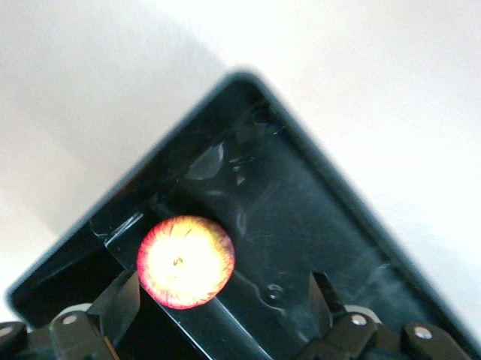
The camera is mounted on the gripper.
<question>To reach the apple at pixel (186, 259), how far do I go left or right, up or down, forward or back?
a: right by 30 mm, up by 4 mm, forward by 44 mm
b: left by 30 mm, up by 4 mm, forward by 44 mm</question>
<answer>b</answer>
